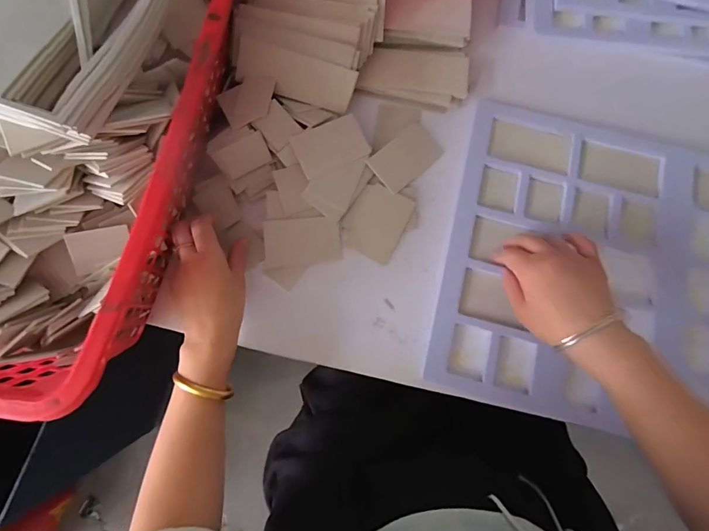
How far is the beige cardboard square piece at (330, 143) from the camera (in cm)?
46.9
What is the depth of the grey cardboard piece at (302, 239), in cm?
46.5
